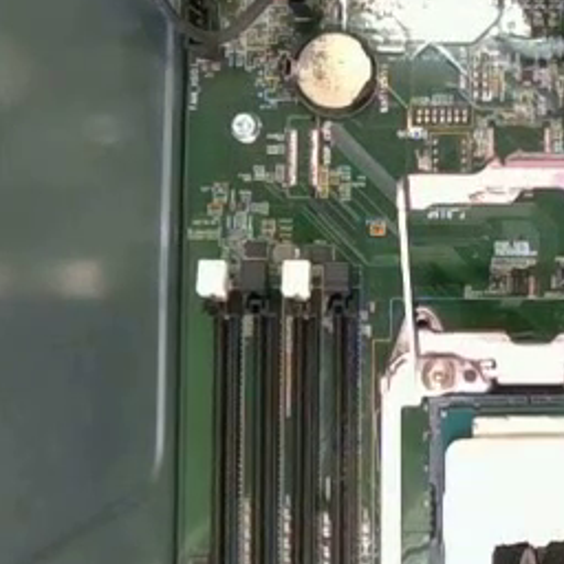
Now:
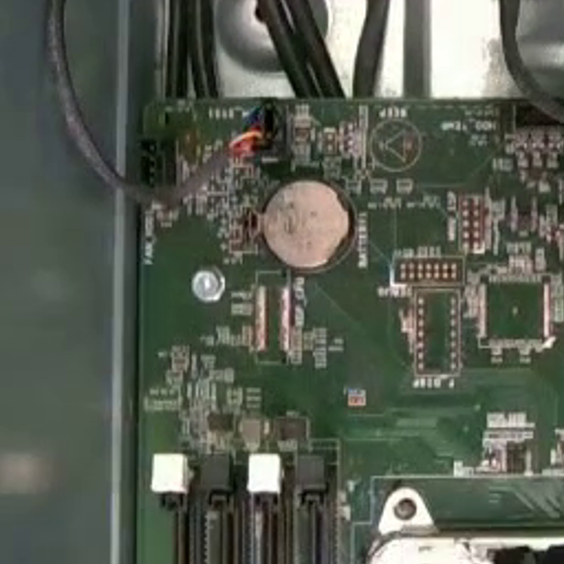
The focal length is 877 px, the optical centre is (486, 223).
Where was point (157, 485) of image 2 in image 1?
[201, 289]
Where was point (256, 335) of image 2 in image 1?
[288, 173]
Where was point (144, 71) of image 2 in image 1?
out of view
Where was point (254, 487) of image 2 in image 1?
[287, 293]
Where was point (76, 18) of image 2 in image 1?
out of view
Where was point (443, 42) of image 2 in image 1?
out of view
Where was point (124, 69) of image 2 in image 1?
out of view
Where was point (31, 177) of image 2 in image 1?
out of view
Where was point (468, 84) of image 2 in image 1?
out of view
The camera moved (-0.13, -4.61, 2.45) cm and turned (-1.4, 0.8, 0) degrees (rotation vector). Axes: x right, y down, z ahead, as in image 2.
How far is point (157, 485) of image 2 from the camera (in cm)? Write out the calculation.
In image 1: (201, 289)
Lens distortion: small
With the camera's turn undone = (201, 289) rotated by (1.4, -0.8, 0) degrees = (188, 268)
Parallax in y = 268 - 485 = -217 px
Pixels from centre = 268 - 223 = 45 px
Depth = (focal length * move down - pixels from centre * move ahead) / parallax = (877 * (-4.61) - 45 * 2.45) / (-217) = (-4042.97 - 110.25) / (-217) = -4153.22 / (-217) = 19.1 cm
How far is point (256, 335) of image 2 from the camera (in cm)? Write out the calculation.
In image 1: (288, 173)
Lens distortion: small
With the camera's turn undone = (288, 173) rotated by (1.4, -0.8, 0) degrees = (275, 151)
Parallax in y = 151 - 335 = -184 px
Pixels from centre = 151 - 223 = -72 px
Depth = (focal length * move down - pixels from centre * move ahead) / parallax = (877 * (-4.61) - (-72) * 2.45) / (-184) = (-4042.97 - (-176.4)) / (-184) = -3866.57 / (-184) = 21.0 cm
